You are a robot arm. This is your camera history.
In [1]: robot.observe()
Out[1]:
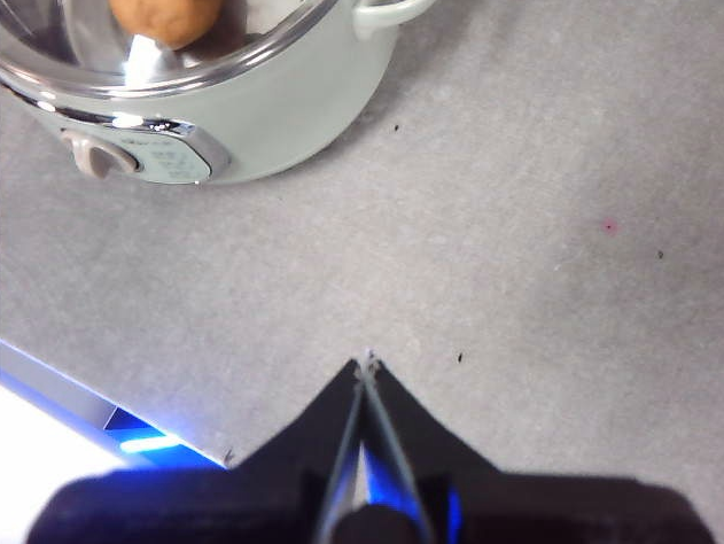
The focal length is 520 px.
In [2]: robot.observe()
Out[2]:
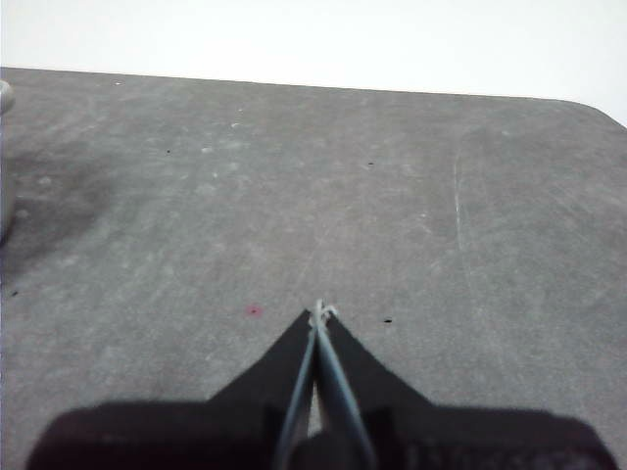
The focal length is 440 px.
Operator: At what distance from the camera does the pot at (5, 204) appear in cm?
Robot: It's roughly 33.9 centimeters from the lens.
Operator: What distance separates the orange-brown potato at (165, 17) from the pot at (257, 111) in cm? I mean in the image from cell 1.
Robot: About 8.5 centimeters.
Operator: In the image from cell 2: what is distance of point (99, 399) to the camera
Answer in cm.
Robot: Around 23.7 centimeters.
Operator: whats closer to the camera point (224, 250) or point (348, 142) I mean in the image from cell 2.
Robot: Looks like point (224, 250).
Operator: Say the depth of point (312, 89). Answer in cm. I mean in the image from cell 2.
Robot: Maybe 72.2 centimeters.
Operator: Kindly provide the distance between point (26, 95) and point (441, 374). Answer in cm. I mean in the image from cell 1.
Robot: I get 27.9 centimeters.
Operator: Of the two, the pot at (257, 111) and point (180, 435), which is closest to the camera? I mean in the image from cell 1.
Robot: The pot at (257, 111) is the nearer one.
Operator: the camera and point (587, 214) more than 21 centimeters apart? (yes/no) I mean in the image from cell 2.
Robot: Yes
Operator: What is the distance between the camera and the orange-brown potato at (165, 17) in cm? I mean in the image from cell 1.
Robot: Roughly 29.2 centimeters.
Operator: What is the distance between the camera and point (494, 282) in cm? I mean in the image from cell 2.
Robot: 33.4 centimeters from the camera.
